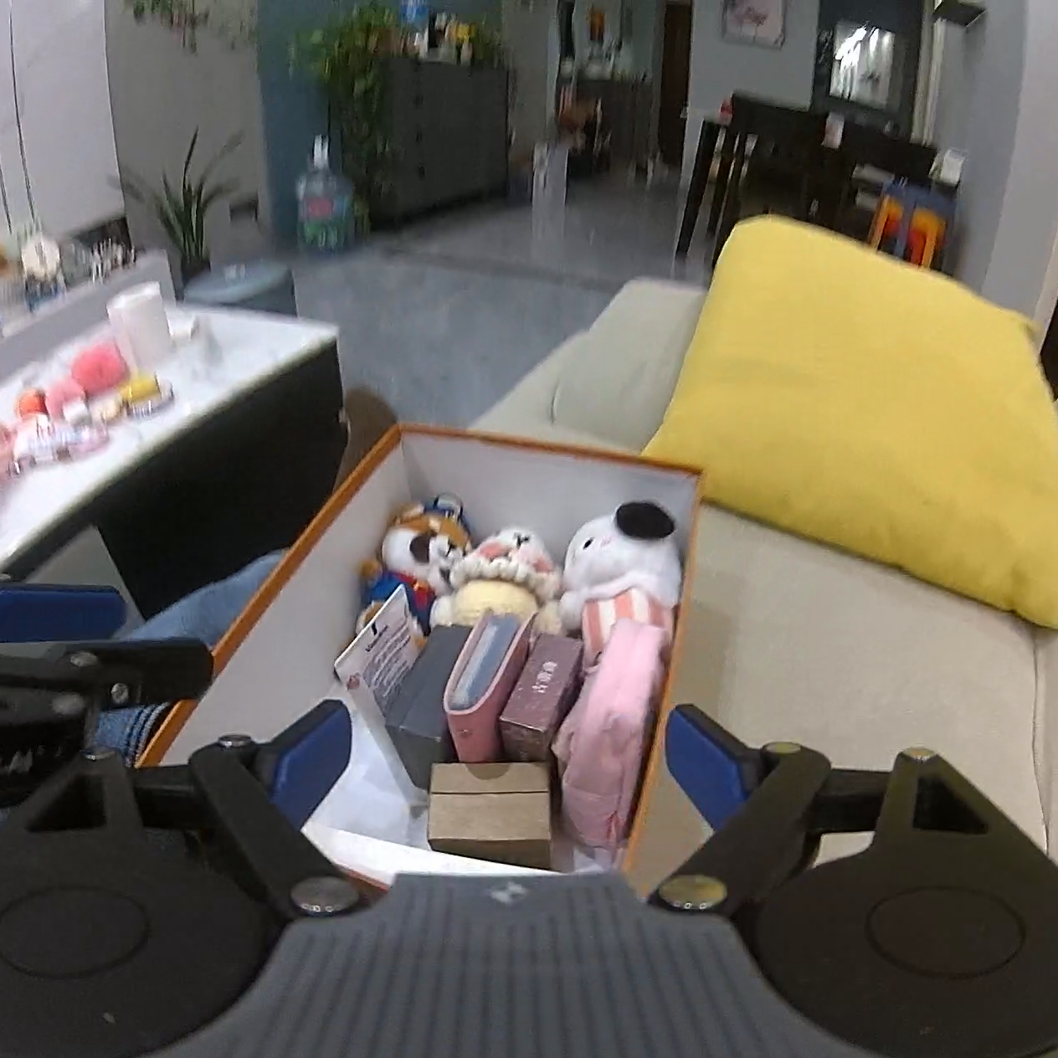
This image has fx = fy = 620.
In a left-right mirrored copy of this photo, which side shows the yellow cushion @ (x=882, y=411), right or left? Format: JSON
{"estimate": "left"}
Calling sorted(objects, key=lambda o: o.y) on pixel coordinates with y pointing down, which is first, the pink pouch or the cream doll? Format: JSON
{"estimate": "the cream doll"}
